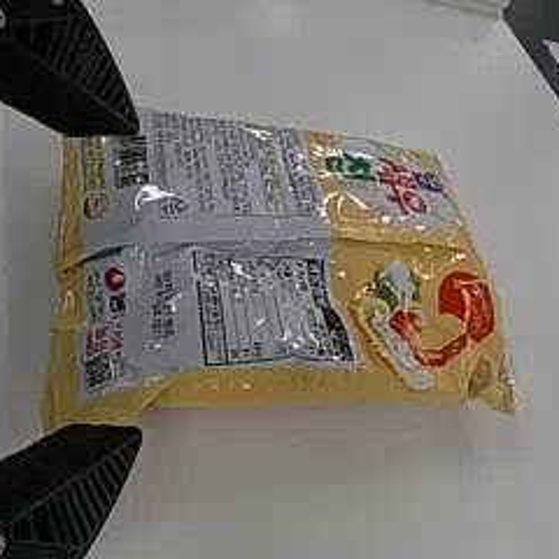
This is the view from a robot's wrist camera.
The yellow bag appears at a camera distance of 22.9 cm.
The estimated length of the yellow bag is 21.3 cm.
